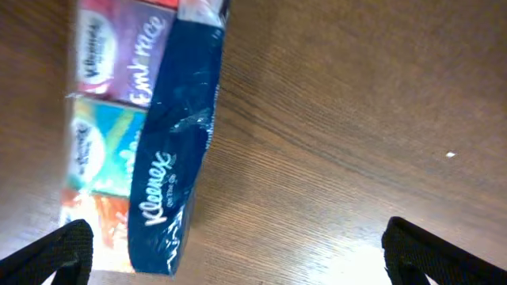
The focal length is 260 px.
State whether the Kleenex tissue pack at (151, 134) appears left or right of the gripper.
left
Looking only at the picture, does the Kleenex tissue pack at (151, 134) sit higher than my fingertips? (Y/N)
Y
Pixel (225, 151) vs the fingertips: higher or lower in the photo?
higher
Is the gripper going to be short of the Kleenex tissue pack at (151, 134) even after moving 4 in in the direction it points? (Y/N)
N
